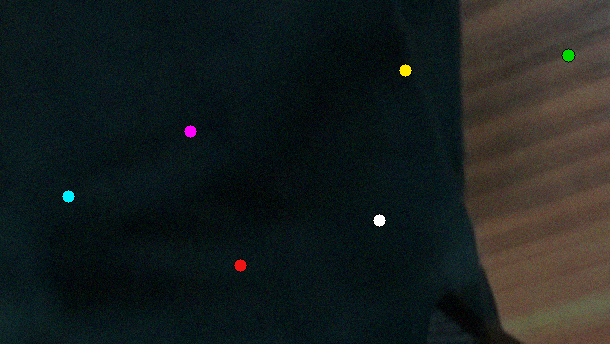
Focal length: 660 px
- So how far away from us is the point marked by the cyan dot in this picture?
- about 0.107 m
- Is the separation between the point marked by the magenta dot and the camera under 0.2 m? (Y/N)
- Y
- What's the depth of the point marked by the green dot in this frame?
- about 0.100 m
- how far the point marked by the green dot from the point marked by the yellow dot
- about 0.024 m
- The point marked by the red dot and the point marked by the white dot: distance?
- about 0.026 m
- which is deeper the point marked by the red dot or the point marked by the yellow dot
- the point marked by the red dot
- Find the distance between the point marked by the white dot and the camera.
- about 0.113 m
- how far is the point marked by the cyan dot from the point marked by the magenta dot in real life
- about 0.026 m
